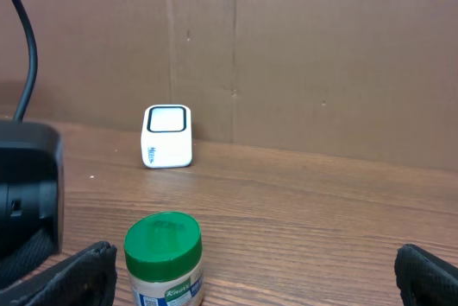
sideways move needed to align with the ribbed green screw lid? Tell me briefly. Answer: Something like 8.7 cm to the left.
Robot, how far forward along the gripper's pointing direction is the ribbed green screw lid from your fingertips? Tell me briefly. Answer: 12.2 cm.
